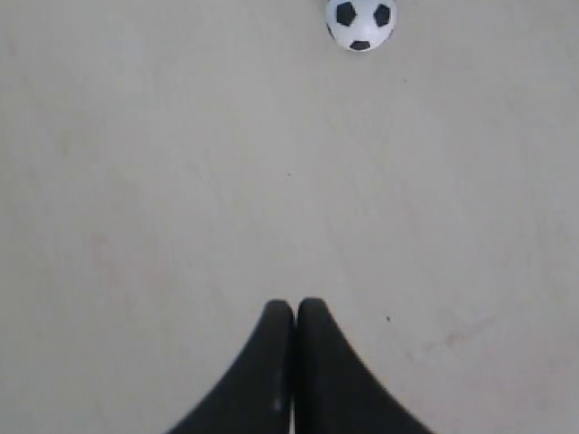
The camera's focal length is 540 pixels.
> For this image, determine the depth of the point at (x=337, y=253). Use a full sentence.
The depth of the point at (x=337, y=253) is 274 mm.
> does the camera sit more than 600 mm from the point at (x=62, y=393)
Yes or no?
No.
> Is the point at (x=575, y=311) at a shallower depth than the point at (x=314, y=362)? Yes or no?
No.
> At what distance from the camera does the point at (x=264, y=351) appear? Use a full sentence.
The depth of the point at (x=264, y=351) is 93 mm.
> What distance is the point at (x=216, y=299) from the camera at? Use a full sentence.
In camera coordinates, the point at (x=216, y=299) has a depth of 270 mm.
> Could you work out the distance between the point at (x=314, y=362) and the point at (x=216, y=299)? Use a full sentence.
The straight-line distance between the point at (x=314, y=362) and the point at (x=216, y=299) is 185 mm.
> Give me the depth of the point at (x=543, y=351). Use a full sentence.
The camera depth at the point at (x=543, y=351) is 277 mm.
